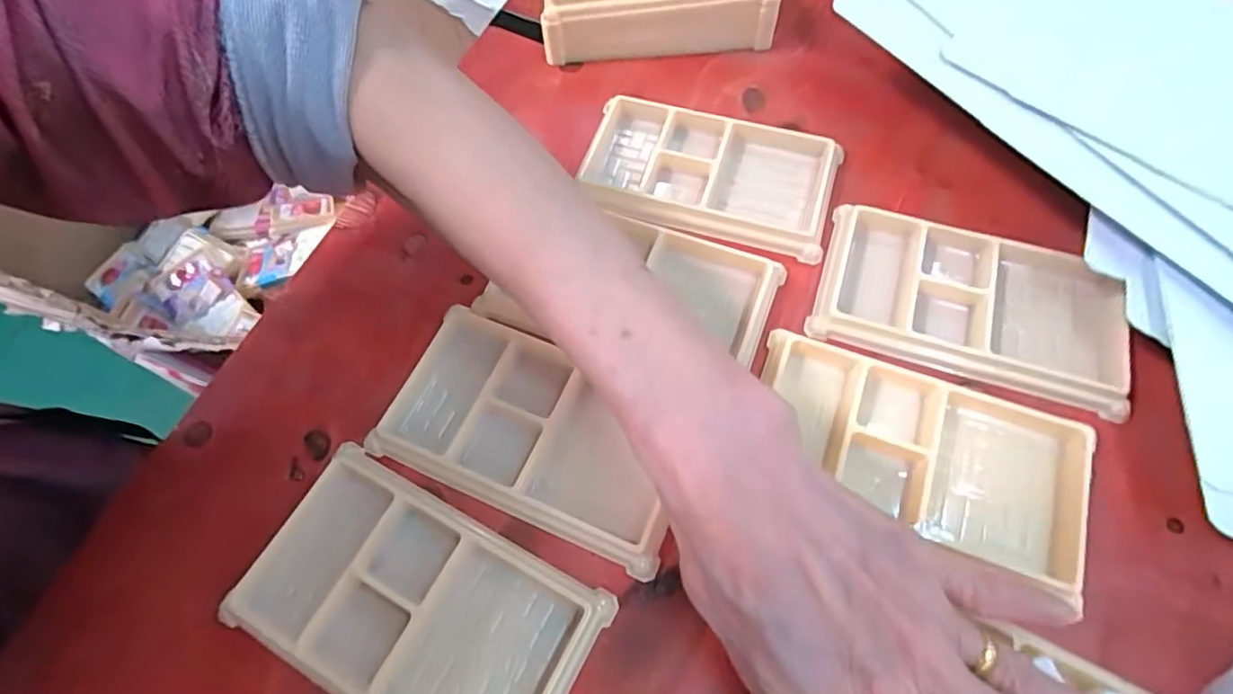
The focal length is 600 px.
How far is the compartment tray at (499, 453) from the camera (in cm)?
26.1
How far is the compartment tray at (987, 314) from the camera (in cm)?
28.1
